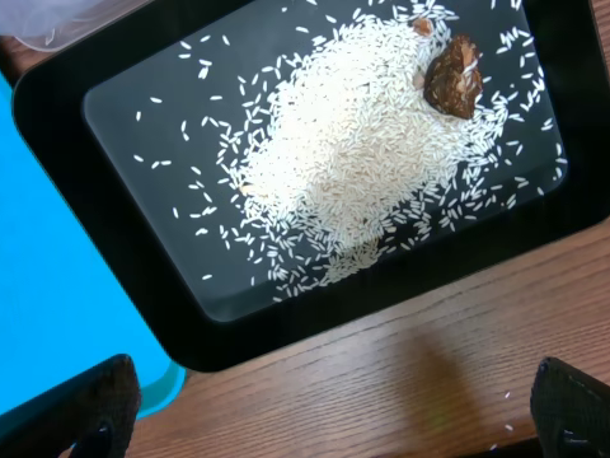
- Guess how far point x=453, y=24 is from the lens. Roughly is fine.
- 21 cm.
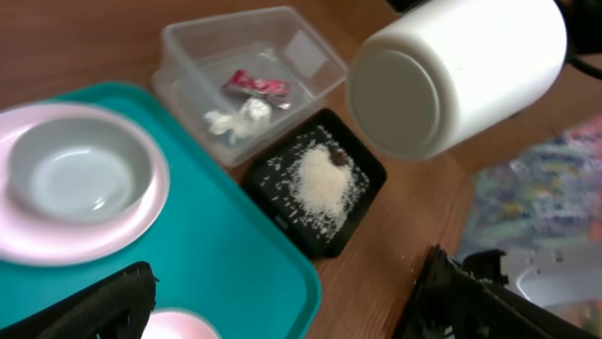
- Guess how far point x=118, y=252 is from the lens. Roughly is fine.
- 32 cm.
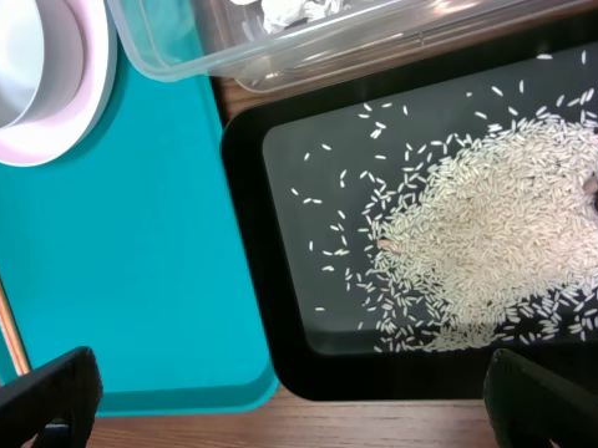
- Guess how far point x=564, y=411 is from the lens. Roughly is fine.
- 7 cm.
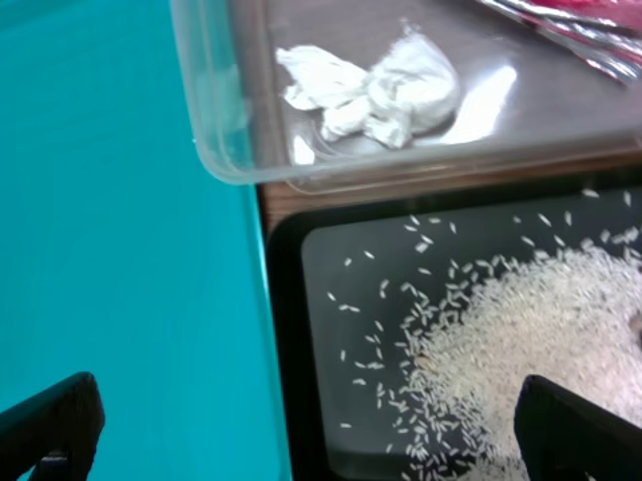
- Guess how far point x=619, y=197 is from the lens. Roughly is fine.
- 24 cm.
